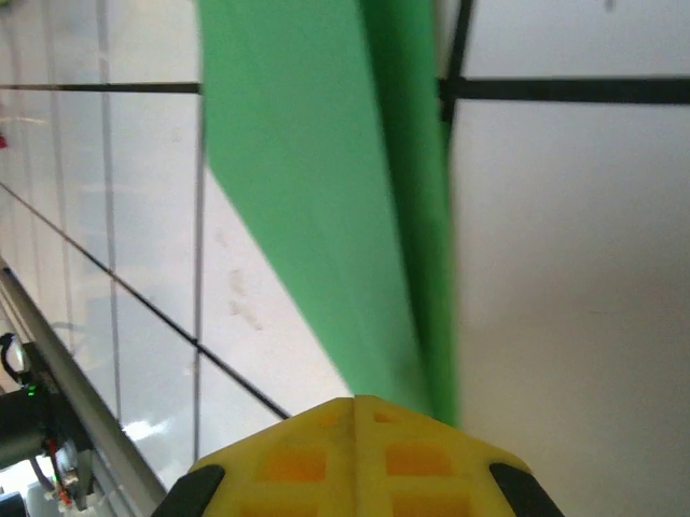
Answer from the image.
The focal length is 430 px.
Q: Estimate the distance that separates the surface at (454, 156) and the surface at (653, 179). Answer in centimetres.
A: About 3.4 centimetres, straight-line.
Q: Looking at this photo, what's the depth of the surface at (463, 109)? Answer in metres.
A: It's 0.082 metres away.
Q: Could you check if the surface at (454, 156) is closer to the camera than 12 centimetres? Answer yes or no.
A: yes
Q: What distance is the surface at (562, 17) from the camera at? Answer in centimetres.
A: Somewhere near 6.9 centimetres.
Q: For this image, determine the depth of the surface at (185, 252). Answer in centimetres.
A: 17.3 centimetres.
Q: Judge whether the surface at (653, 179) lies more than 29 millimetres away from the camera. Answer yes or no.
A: yes
